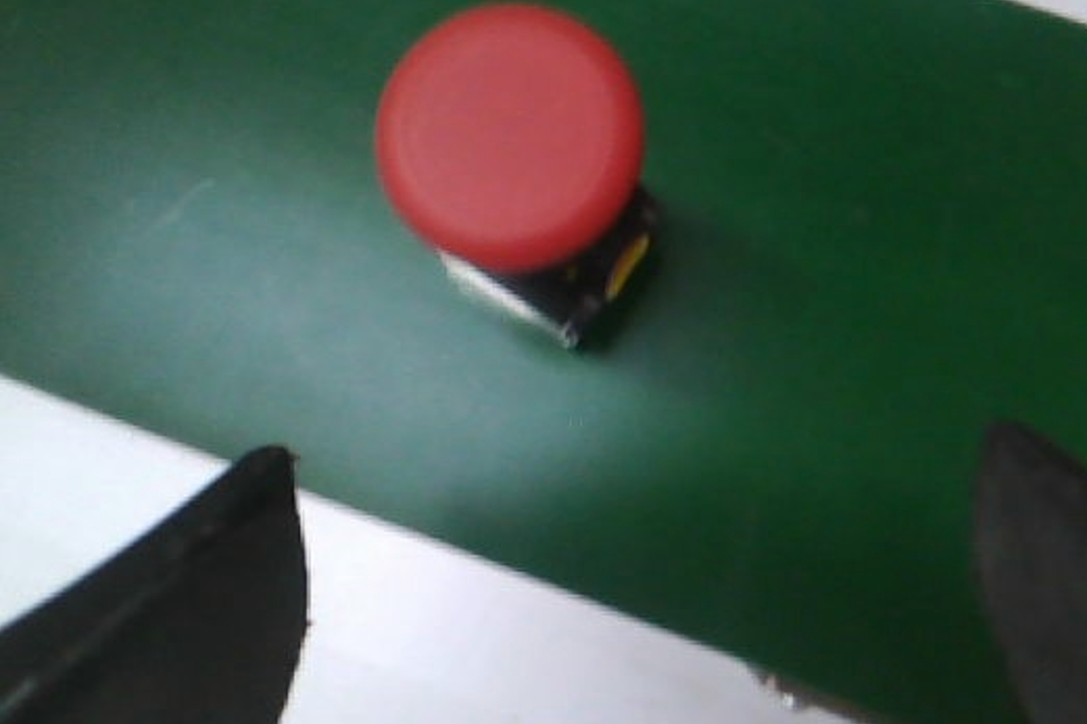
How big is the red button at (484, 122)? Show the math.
True size ≈ 3.7 cm
Opposite edges: (393, 77), (630, 196)
Apparent size = √((630 - 393)² + (196 - 77)²) = 265 px
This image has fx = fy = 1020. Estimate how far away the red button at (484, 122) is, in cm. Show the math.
Distance = focal length × true size / apparent size = 1020 × 3.7 / 265 = 14.2 cm
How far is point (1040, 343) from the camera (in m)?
0.214
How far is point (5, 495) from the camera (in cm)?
27.1
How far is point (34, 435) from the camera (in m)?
0.275
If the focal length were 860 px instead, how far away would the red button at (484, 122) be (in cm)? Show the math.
Distance = focal length × true size / apparent size = 860 × 3.7 / 265 = 12.0 cm
